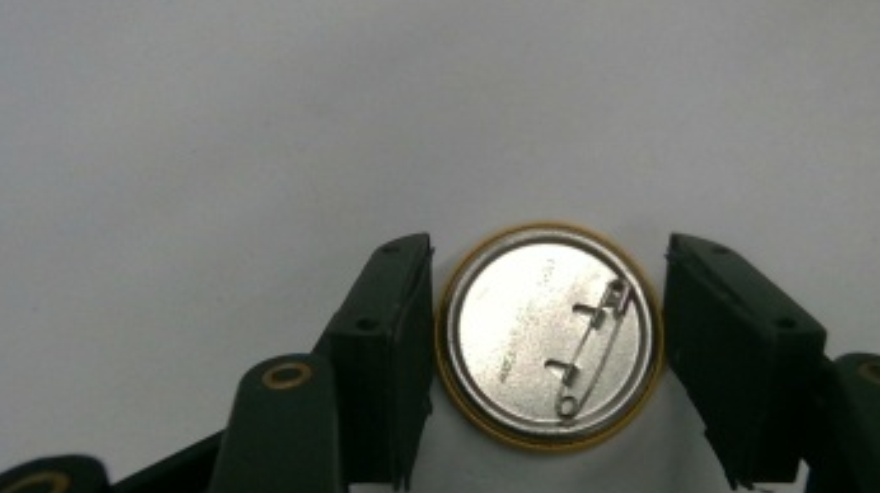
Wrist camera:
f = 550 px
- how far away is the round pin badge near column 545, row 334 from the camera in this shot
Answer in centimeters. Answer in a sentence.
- Seen from the camera, the round pin badge near column 545, row 334 lies at a depth of 9.2 centimeters.
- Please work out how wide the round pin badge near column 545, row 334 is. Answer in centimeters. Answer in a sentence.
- The physical width of the round pin badge near column 545, row 334 comes out to 3.6 centimeters.
